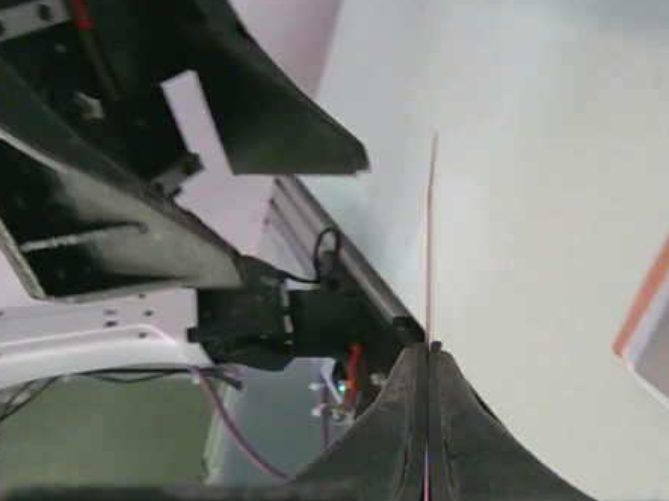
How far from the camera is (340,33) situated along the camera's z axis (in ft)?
2.408

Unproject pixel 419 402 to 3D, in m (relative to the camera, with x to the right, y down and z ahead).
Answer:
(0.014, 0.024, 0.103)

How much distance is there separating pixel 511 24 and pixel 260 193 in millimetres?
489

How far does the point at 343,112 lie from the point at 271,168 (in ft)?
1.363

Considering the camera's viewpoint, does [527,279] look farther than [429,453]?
Yes

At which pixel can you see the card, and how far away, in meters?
(429, 267), 0.527 meters

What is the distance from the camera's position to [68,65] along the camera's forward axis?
27.0 centimetres

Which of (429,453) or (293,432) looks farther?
(293,432)

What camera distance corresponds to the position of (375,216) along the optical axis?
62.2 cm

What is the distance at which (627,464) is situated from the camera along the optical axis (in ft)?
1.068

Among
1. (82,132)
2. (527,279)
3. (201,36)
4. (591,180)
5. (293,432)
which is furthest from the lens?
(293,432)

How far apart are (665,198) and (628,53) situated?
9.2cm

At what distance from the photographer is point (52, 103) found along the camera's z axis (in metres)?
0.267

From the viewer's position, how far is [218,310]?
54.9 cm

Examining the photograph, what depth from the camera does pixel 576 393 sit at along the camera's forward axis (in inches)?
14.41

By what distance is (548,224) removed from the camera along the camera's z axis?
40.0 centimetres

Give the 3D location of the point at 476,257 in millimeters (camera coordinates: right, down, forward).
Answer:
(105, 5, 470)

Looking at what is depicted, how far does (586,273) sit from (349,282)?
29.5 cm
